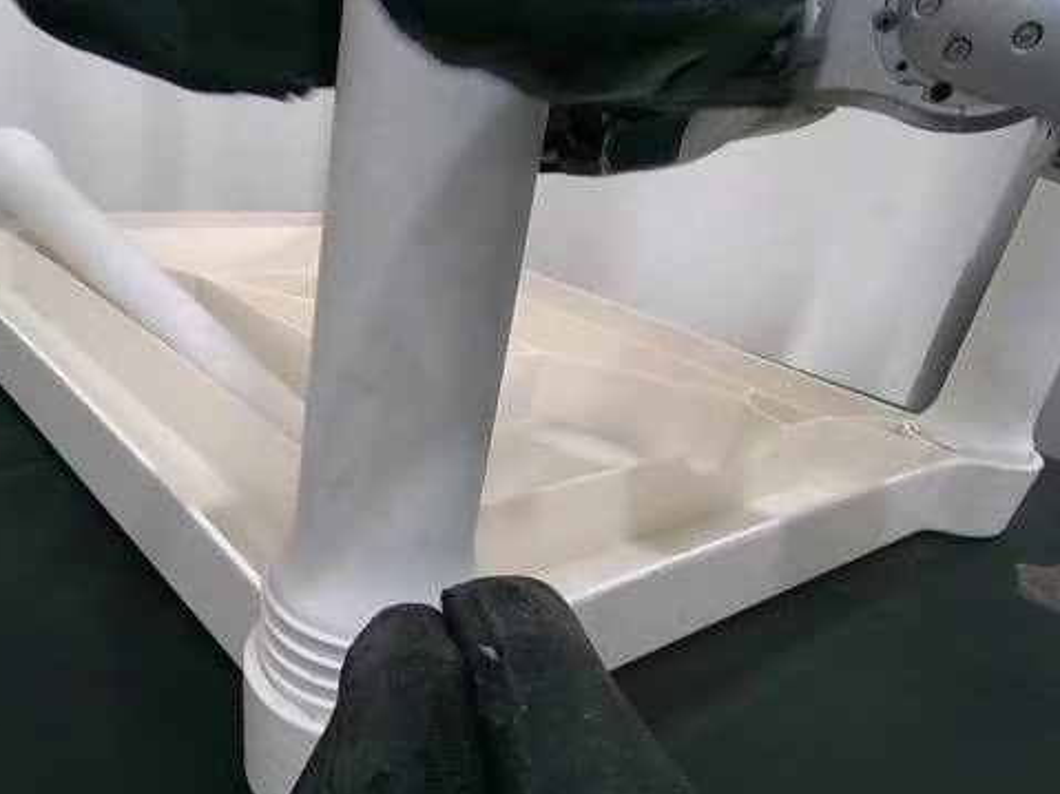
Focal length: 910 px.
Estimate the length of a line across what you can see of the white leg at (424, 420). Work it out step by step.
Real size: about 3.5 cm
Endpoints: (308, 403), (490, 431)
Size in the image = sqrt((490 - 308)^2 + (431 - 403)^2) = 184 px
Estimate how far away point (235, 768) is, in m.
0.219
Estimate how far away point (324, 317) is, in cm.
16.6
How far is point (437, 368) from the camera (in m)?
0.160
